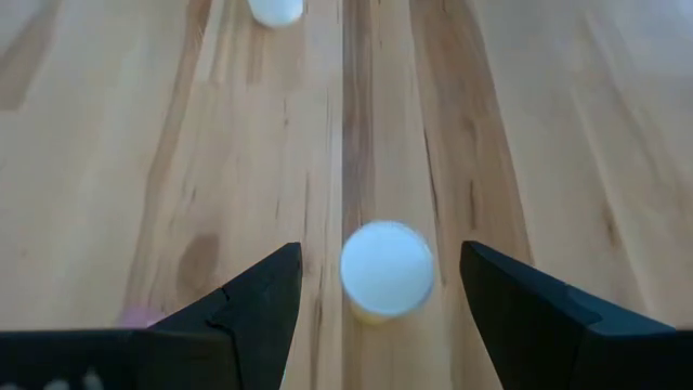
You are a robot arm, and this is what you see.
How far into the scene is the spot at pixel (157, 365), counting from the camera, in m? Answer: Approximately 0.040 metres
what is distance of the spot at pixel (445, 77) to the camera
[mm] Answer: Approximately 207 millimetres
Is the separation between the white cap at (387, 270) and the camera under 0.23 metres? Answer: Yes
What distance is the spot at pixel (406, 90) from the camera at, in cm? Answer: Approximately 20.3 centimetres
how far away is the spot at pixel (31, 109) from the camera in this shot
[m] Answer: Approximately 0.194 metres
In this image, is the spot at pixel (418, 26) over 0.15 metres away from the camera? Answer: Yes
